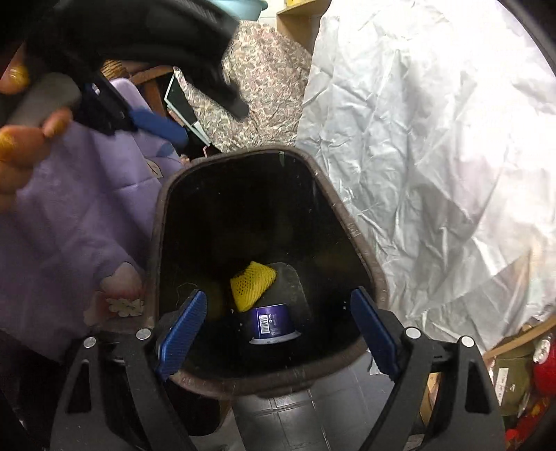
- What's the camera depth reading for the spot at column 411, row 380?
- ~4.3 cm
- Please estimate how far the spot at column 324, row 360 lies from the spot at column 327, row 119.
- ~56.0 cm
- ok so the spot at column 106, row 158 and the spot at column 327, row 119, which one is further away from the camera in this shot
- the spot at column 327, row 119
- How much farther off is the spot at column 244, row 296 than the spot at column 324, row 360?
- ~30.3 cm
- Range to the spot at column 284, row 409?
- ~48.5 cm
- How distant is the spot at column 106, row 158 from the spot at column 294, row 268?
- ~41.3 cm
